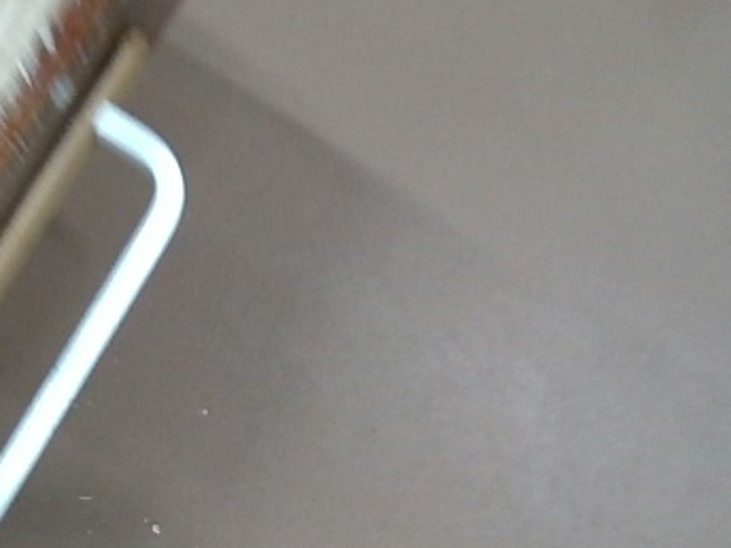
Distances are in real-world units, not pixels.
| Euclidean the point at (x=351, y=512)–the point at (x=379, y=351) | 0.073 metres |
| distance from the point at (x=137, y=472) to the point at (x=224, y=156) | 0.142 metres |
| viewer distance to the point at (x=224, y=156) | 0.364 metres |
